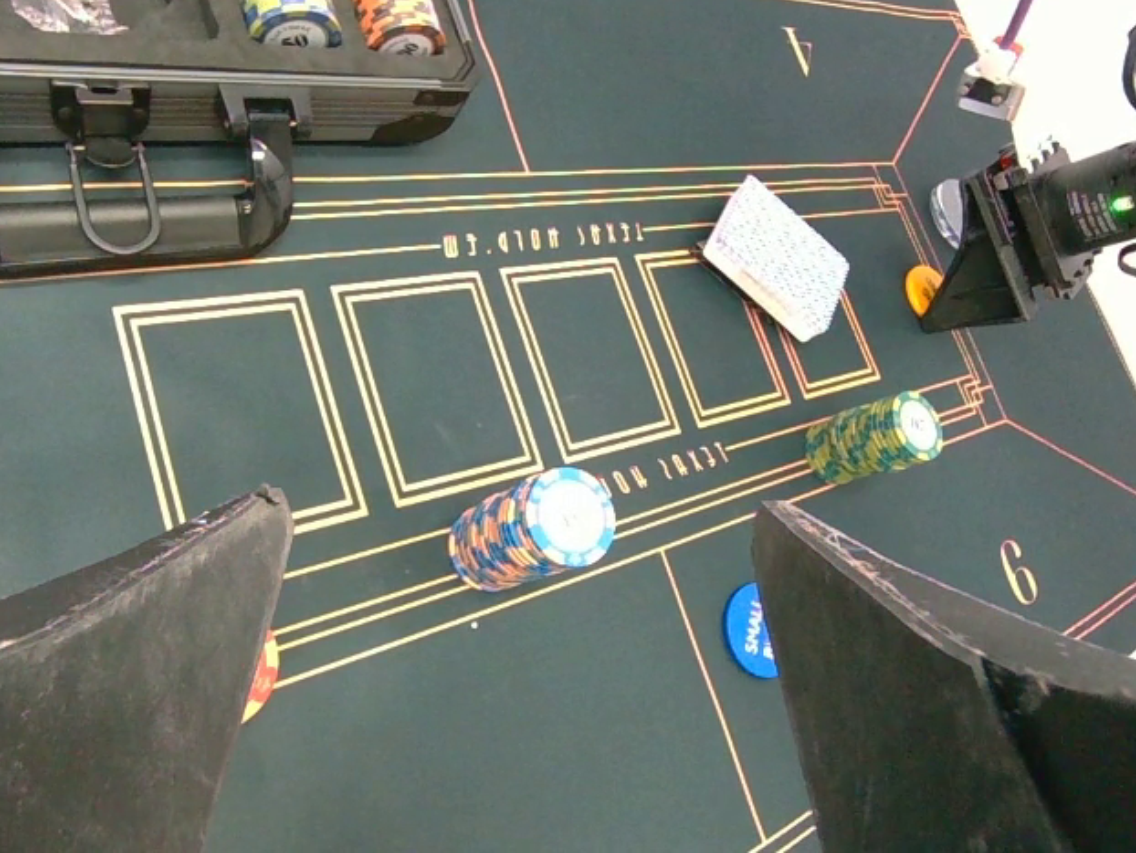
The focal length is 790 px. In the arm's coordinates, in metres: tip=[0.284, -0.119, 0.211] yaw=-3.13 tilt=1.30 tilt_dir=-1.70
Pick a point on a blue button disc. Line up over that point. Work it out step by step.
Blue button disc: pixel (749, 643)
Spot straight below the gripper: (294, 629)
Offset right in the image ≈ 0.229 m
Offset up in the image ≈ 0.008 m
Image right, in the arm's axes = (cos(yaw), sin(yaw)) = (cos(-3.13), sin(-3.13)) = (-1.000, -0.012)
Image up, in the arm's axes = (-sin(yaw), cos(yaw)) = (0.012, -1.000)
Move = offset right × image right + offset up × image up = 0.229 × (-1.000, -0.012) + 0.008 × (0.012, -1.000) = (-0.229, -0.011) m
Goal = tip + move = (0.284, -0.119) + (-0.229, -0.011) = (0.055, -0.130) m
Distance to move = √((-0.229)² + (-0.011)²) = 0.229 m
Lined up already (within 0.02 m)? 0.229 ≥ 0.02, so no
